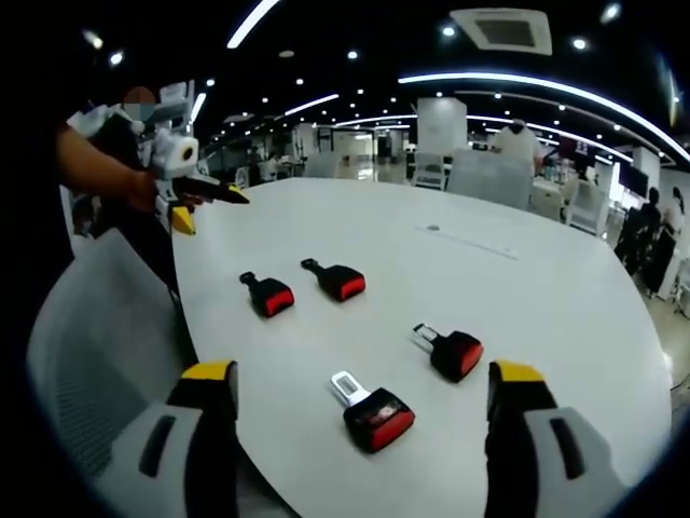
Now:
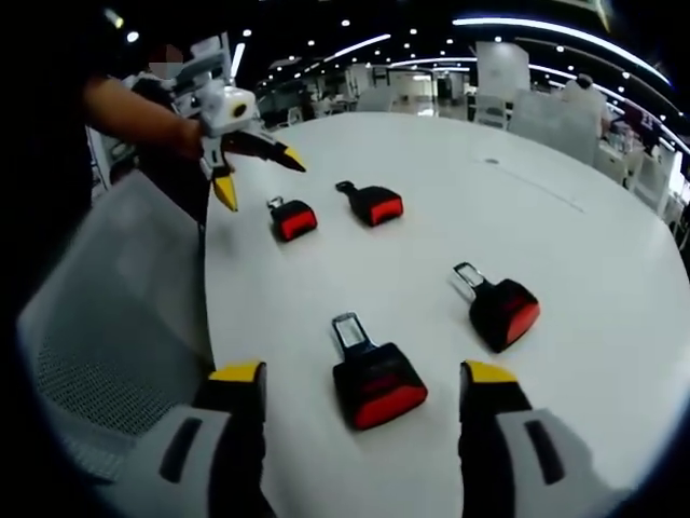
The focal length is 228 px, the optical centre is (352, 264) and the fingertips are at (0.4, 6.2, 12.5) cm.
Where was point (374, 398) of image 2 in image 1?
[380, 426]
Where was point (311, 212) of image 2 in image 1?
[288, 290]
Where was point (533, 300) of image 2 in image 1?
[477, 342]
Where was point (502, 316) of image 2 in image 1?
[455, 358]
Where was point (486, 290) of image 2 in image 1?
[441, 342]
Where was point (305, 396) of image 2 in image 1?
[323, 437]
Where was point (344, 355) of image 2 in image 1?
[346, 403]
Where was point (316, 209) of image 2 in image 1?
[292, 288]
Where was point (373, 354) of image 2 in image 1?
[370, 397]
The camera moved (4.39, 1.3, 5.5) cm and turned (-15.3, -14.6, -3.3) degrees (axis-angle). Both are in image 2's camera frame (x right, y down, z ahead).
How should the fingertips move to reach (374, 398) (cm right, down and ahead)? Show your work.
Match in image 1: (380, 426)
Lens distortion: significant, but it mostly cancels in the depth
With the camera's turn undone = (380, 426) rotated by (15.3, 14.6, 3.3) degrees = (427, 356)
Parallax in x = 427 - 374 = 53 px
Pixels from centre = 427 - 352 = 75 px
Depth = (focal length * move right - pixels from centre * move ahead) / parallax = (228 * 4.39 - 75 * 5.5) / 53 = (1000.92 - 412.5) / 53 = 588.42 / 53 = 11.1 cm
Right of the camera ~ 1.2 cm
Down from the camera ~ 7.5 cm
From the fingertips = (right, down, depth) - fingertips = (1.2, 7.5, 11.1) - (0.4, 6.2, 12.5) = (0.8, 1.3, -1.4) cm
Between the fingers? maybe
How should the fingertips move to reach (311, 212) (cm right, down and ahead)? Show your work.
Match in image 1: (288, 290)
Lens distortion: small
With the camera's turn undone = (288, 290) rotated by (15.3, 14.6, 3.3) degrees = (348, 227)
Parallax in x = 348 - 311 = 37 px
Pixels from centre = 348 - 352 = -4 px
Depth = (focal length * move right - pixels from centre * move ahead) / parallax = (228 * 4.39 - (-4) * 5.5) / 37 = (1000.92 - (-22)) / 37 = 1022.92 / 37 = 27.6 cm
Right of the camera ~ -5.2 cm
Down from the camera ~ -6.5 cm
From the fingertips = (right, down, depth) - fingertips = (-5.2, -6.5, 27.6) - (0.4, 6.2, 12.5) = (-5.6, -12.7, 15.1) cm
Between the fingers? no
